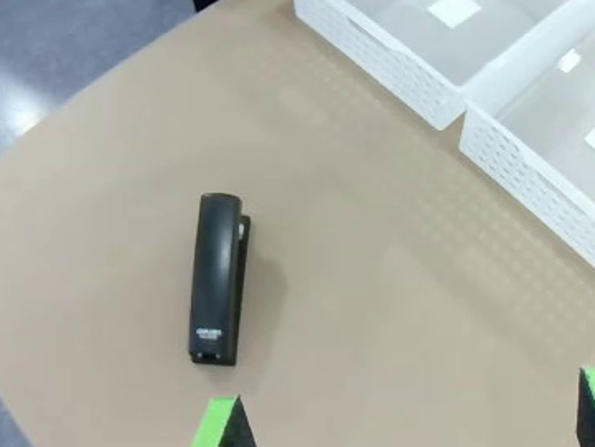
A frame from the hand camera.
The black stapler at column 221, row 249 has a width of 3.6 centimetres.
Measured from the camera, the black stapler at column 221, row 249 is 40.1 centimetres away.
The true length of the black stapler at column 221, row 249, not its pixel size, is 11.8 centimetres.
